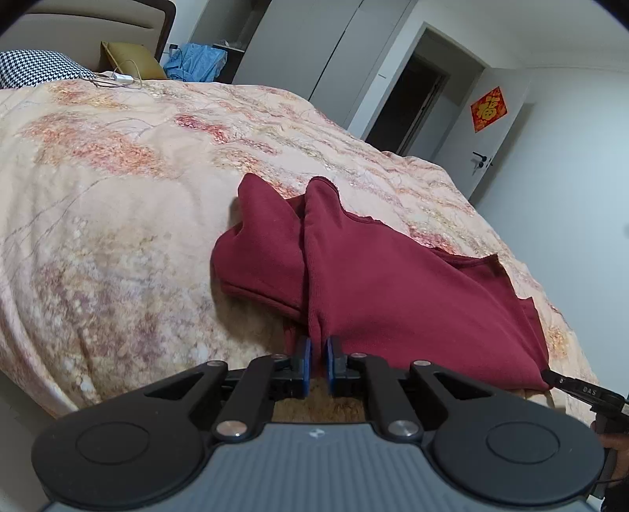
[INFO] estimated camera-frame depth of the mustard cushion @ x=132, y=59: 107.5 cm
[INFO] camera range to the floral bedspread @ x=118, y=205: 21.7 cm
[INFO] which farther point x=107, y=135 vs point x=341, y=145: point x=341, y=145
